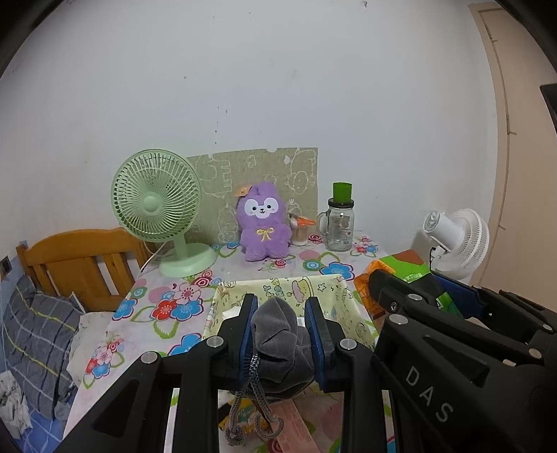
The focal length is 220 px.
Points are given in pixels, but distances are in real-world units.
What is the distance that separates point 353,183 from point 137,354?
0.74 m

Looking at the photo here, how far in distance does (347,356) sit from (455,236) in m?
0.81

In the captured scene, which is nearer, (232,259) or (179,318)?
(179,318)

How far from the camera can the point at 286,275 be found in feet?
1.67

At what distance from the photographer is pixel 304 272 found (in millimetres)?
514

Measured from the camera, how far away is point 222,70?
508 millimetres

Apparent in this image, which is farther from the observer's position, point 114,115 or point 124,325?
point 114,115

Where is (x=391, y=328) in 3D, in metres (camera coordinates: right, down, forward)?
(0.037, 0.032, 0.058)

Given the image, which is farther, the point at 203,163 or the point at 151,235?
the point at 203,163

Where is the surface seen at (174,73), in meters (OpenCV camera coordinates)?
(-0.309, -0.470, 0.484)

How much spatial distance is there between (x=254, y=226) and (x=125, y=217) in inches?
12.89

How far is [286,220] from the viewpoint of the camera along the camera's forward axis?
610 millimetres

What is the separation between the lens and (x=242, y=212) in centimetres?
59.1

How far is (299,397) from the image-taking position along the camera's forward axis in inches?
8.77

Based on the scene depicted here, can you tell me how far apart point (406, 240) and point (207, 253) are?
0.76 meters

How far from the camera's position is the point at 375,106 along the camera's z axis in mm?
600

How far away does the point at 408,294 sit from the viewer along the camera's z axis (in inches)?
3.30
